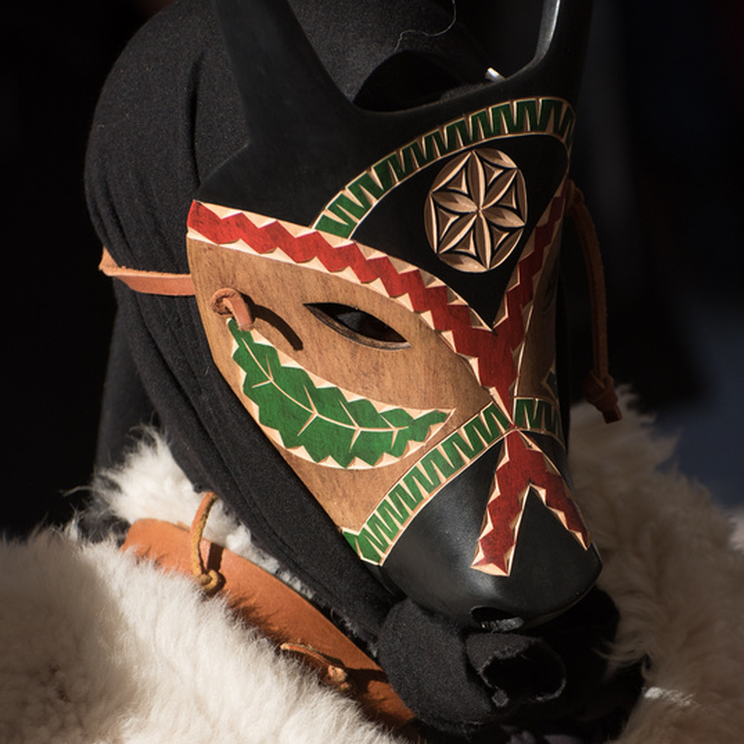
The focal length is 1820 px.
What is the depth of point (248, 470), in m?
0.968
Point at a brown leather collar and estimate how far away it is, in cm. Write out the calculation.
Location: (276, 614)
Edges: (142, 518), (410, 714)
Span in pixels = √((410 − 142)² + (714 − 518)²) = 332 px
True span ≈ 17.8 cm
Distance from the camera = focal length × true span ÷ span in pixels = 1820 × 17.8 ÷ 332 = 97.6 cm
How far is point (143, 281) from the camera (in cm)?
97.8
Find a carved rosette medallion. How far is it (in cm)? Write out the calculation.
Location: (477, 211)
Edges: (462, 270), (493, 148)
Span in pixels = √((493 − 462)² + (270 − 148)²) = 126 px
True span ≈ 6.3 cm
Distance from the camera = focal length × true span ÷ span in pixels = 1820 × 6.3 ÷ 126 = 91.0 cm
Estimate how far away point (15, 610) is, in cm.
92.0
